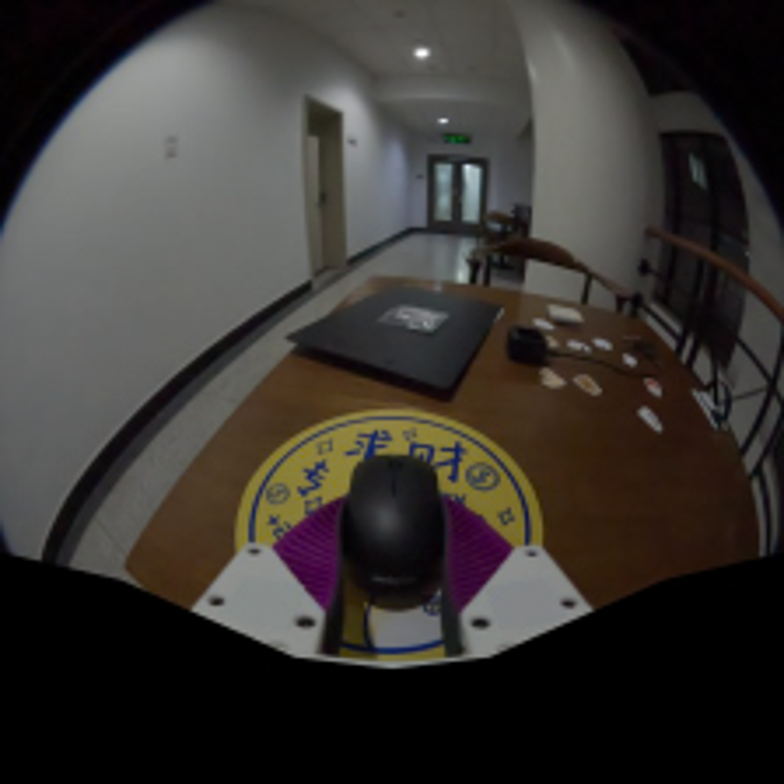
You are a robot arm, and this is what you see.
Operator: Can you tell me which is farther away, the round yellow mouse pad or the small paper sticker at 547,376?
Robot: the small paper sticker
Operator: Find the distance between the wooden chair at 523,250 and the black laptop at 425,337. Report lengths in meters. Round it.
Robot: 1.06 m
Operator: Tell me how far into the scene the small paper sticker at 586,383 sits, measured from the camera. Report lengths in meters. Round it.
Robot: 0.34 m
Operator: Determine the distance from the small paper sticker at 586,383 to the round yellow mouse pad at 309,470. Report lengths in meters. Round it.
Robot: 0.34 m
